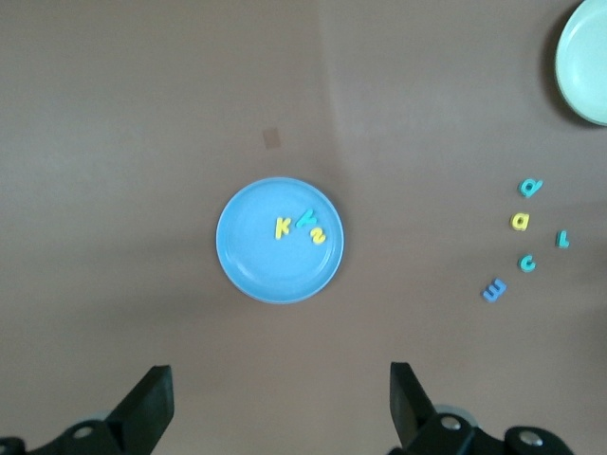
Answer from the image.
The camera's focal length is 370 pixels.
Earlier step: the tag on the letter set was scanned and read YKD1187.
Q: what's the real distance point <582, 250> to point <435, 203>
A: 10.3 inches
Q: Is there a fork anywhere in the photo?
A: No, there isn't.
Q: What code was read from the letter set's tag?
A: YKD1187
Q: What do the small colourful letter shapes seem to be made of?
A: They seem to be made of plastic or a similar moulded material.
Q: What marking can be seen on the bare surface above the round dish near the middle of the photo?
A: There is a small, faint brownish square patch on it.
